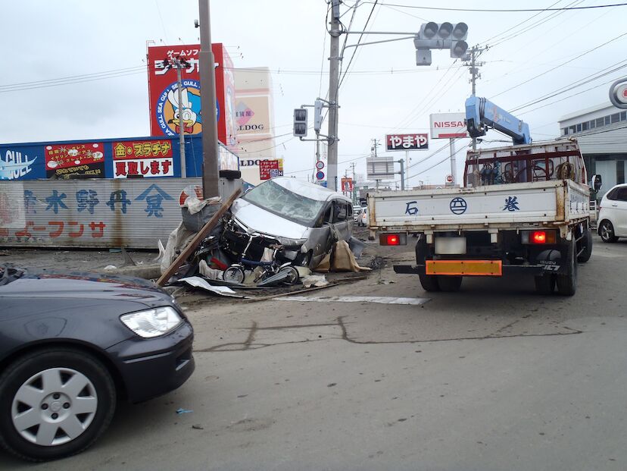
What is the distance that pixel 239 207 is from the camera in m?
11.6

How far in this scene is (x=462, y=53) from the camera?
13.7 m

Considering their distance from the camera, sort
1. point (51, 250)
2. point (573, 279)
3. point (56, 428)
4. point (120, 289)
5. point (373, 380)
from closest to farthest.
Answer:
point (56, 428) → point (120, 289) → point (373, 380) → point (573, 279) → point (51, 250)

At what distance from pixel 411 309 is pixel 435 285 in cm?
117

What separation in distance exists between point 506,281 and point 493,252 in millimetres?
2726

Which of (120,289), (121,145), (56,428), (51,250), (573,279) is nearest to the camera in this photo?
(56,428)

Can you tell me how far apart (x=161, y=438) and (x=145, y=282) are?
1347 millimetres

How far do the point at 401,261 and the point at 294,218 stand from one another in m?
3.49

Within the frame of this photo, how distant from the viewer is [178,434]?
352 cm

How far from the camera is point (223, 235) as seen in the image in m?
10.4

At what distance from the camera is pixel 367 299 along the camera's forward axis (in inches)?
328

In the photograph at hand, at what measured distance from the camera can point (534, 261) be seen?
6.95 meters

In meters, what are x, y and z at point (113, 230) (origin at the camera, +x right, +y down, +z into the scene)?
(-5.88, -0.16, 15.08)

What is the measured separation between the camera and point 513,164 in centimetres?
1052

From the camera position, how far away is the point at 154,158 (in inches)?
786

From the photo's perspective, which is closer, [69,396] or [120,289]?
[69,396]

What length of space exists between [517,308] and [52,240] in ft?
43.8

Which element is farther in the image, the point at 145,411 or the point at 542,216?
the point at 542,216

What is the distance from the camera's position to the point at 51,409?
123 inches

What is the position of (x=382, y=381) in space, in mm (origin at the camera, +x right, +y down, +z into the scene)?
(602, 1262, 4441)

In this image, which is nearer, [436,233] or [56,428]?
[56,428]

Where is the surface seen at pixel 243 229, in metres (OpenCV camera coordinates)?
(-1.41, -0.12, 10.33)

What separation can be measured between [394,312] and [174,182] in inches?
380
